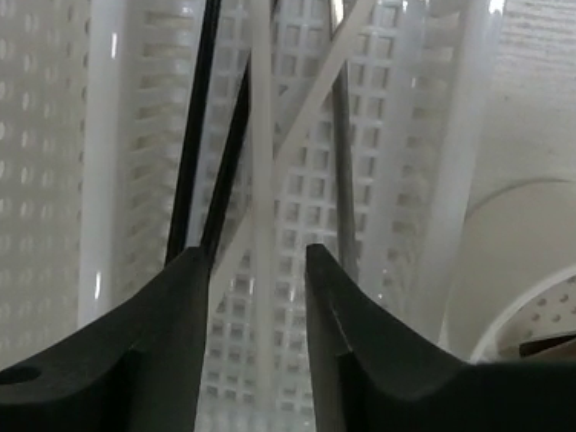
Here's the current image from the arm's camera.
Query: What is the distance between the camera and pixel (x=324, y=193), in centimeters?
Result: 20.2 cm
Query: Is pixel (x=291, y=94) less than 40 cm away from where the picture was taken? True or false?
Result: true
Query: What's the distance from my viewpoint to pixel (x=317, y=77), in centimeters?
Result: 19.2 cm
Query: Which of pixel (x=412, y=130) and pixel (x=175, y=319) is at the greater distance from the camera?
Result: pixel (x=412, y=130)
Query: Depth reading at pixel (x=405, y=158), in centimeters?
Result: 19.5 cm
